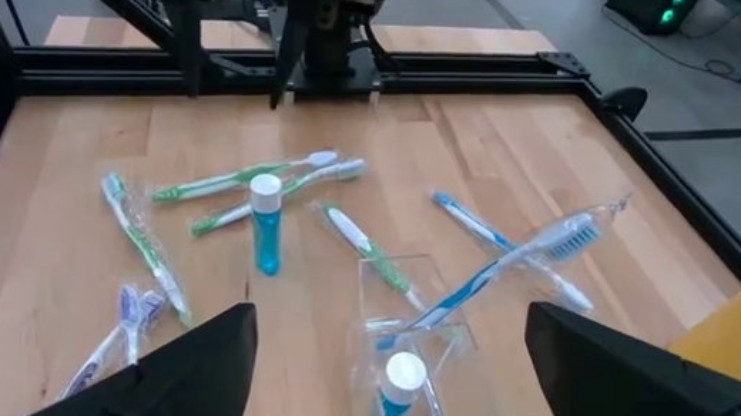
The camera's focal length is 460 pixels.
How far must I push the gripper forward so the fingertips line up with the blue toothbrush at x=496, y=265, in m?
Around 0.146 m to go.
How much should the hand move in the plane perpendicular to the gripper's axis to point right at the small teal bottle at x=401, y=383, in m?
Correction is 0.014 m right and 0.100 m down.
How far ahead along the tool axis is the small teal bottle at x=401, y=383 from the TCP, in m?
Something like 0.109 m.
